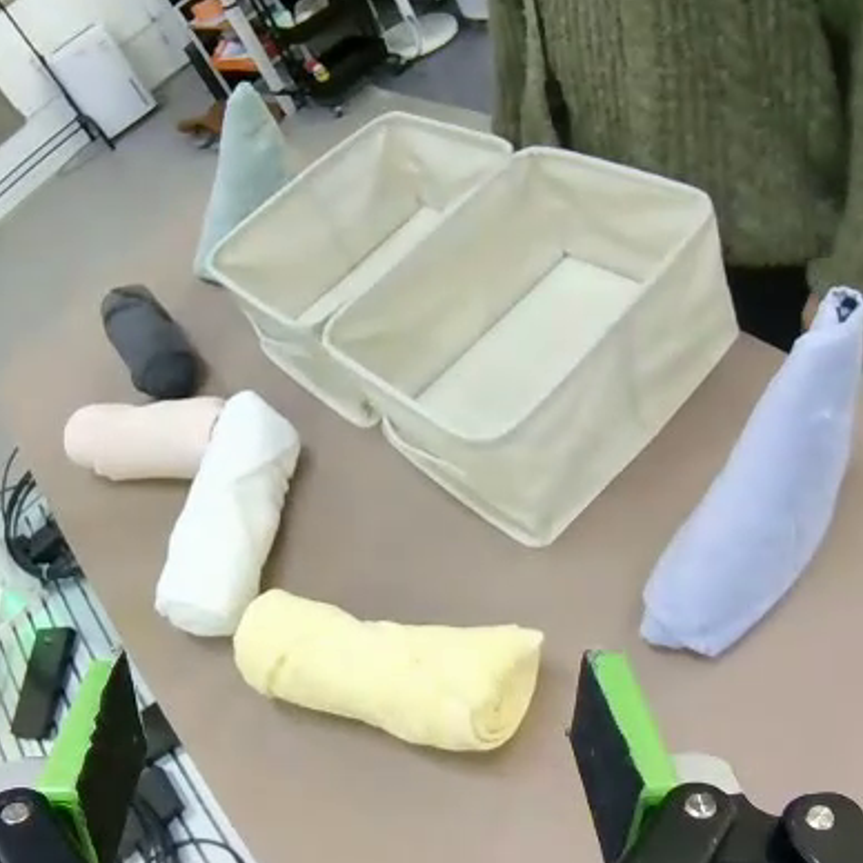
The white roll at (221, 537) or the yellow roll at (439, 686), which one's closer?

yellow roll

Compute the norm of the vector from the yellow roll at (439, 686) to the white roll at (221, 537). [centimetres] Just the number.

24.8

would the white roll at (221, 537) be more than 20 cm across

Nope

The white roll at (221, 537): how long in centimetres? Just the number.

22.0

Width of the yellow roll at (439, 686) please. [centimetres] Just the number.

7.3

